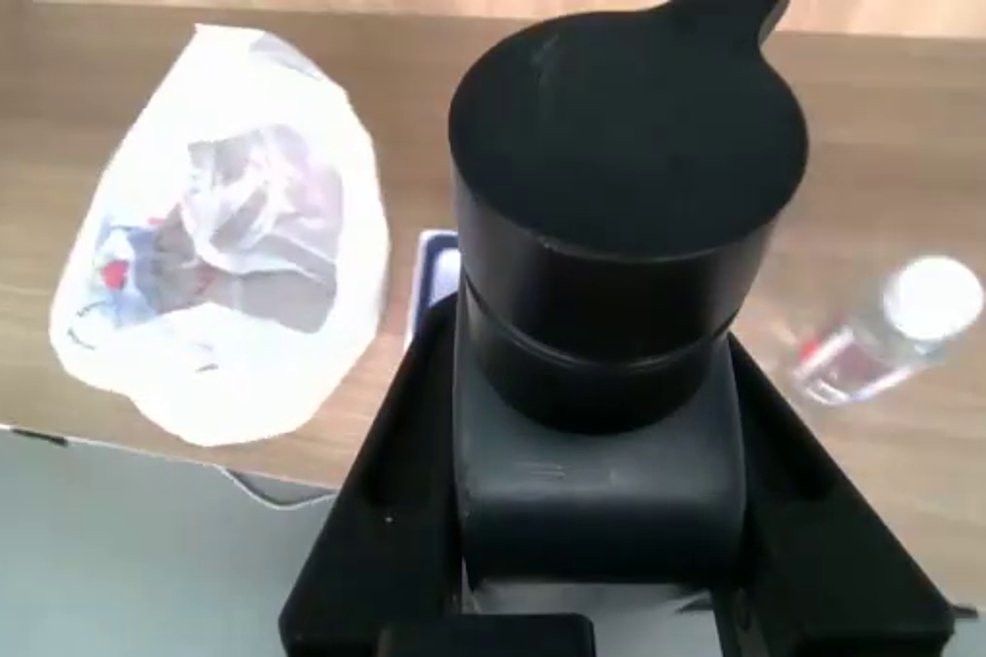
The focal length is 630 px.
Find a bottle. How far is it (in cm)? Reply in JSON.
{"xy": [884, 341], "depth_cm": 32.4}
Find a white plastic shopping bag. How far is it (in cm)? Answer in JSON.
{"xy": [256, 201], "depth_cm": 57.2}
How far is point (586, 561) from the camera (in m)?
0.085
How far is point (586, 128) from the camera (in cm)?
6.1
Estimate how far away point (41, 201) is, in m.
0.629
